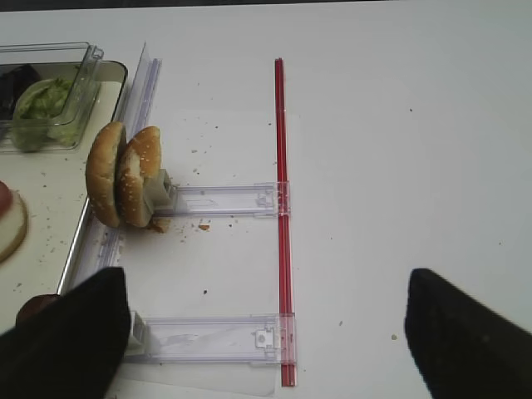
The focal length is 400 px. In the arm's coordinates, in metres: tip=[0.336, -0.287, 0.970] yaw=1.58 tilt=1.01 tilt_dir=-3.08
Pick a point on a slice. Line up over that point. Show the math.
Slice: at (110, 141)
Where the gripper would land: below the image
Offset right in the image: about -0.131 m
Offset up in the image: about 0.172 m
Image right, in the arm's axes = (cos(yaw), sin(yaw)) = (cos(1.58), sin(1.58)) = (-0.009, 1.000)
Image up, in the arm's axes = (-sin(yaw), cos(yaw)) = (-1.000, -0.009)
Move = offset right * image right + offset up * image up = -0.131 * (-0.009, 1.000) + 0.172 * (-1.000, -0.009) = (-0.171, -0.133) m
Goal = tip + move = (0.336, -0.287) + (-0.171, -0.133) = (0.165, -0.420) m
Distance to move = sqrt((-0.171)^2 + (-0.133)^2) = 0.217 m
Lined up before moving (within 0.02 m)? 0.217 >= 0.02, so no
